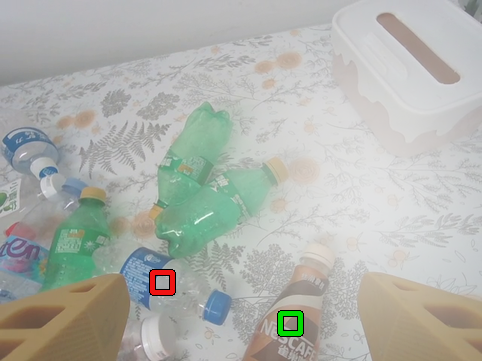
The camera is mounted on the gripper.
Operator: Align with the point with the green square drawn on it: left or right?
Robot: right
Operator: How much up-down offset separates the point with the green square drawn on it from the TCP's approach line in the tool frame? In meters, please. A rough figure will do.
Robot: 0.15 down
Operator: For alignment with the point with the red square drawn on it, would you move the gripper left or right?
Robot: left
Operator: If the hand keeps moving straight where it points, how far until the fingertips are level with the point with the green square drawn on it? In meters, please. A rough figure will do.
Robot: 0.10
